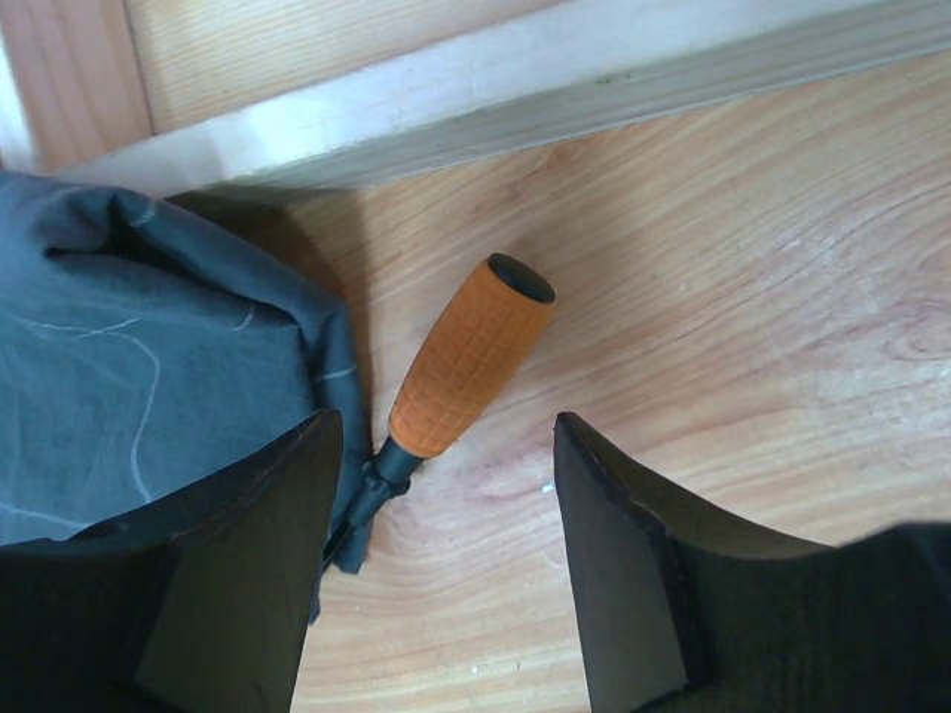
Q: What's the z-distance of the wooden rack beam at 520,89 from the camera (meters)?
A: Approximately 0.115 m.
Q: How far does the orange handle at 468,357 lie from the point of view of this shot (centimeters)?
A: Approximately 15.9 cm.
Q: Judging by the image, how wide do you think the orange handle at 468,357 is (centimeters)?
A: Approximately 2.7 cm.
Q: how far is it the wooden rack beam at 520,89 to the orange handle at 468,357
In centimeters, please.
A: Approximately 7.0 cm.
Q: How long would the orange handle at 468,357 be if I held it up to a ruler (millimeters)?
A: Approximately 65 mm.
